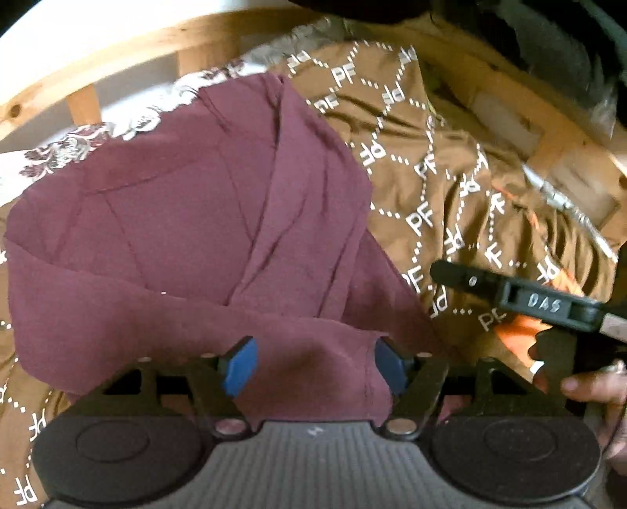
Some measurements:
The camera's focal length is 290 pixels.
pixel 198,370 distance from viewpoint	9 centimetres
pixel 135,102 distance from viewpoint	35 centimetres
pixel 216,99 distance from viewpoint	31 centimetres
